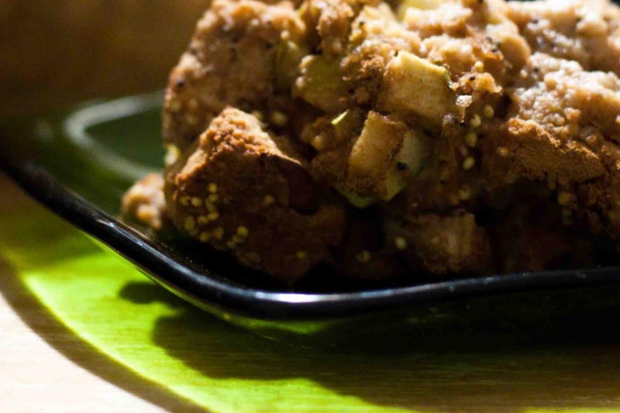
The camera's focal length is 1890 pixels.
Query: For the toasted bread cube at x=383, y=160, is its width over 0.9 inches? Reply YES or NO.
Result: NO
Query: Looking at the picture, what's the actual width of the diced apple piece at x=416, y=89?
Result: Approximately 0.5 inches
Query: What's the distance from my viewpoint to the diced apple piece at x=416, y=89?
Result: Approximately 12.8 inches
Query: How much length does the toasted bread cube at x=383, y=160 have?
Result: Approximately 0.6 inches
Query: Find the depth of the toasted bread cube at x=383, y=160.
Result: Approximately 12.7 inches
